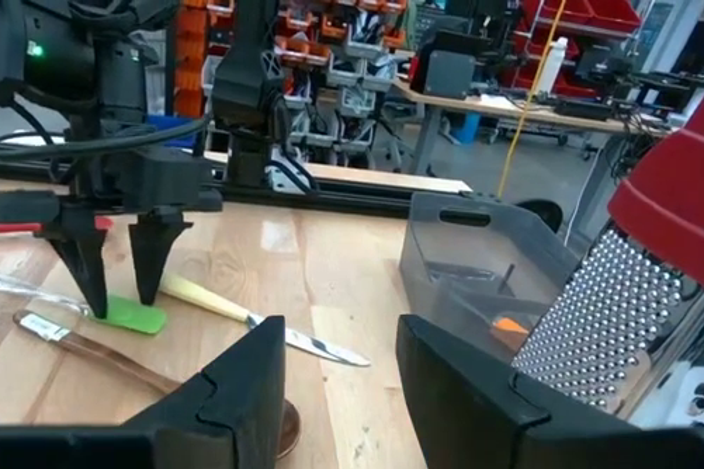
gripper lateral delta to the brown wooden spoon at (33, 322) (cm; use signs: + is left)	21.1
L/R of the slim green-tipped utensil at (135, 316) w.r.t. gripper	left
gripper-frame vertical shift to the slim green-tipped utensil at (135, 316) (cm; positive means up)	-11.8
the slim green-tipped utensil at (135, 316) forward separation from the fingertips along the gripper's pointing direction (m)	0.229
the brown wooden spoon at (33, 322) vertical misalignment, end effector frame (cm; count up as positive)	-11.1
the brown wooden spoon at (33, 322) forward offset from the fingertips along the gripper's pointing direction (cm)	20.7
